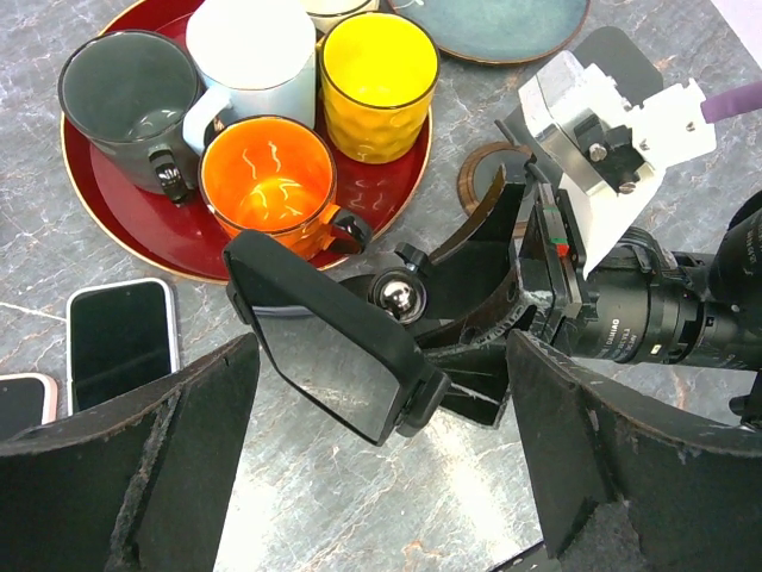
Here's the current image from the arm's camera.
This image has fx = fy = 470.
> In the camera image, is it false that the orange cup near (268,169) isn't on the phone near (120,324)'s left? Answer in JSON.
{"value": "no"}
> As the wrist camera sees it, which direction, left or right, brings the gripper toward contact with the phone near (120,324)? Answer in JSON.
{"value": "left"}
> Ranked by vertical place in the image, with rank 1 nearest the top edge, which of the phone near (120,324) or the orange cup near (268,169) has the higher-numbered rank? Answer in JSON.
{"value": "the phone"}
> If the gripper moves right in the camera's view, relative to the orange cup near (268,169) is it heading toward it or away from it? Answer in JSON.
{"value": "away from it"}
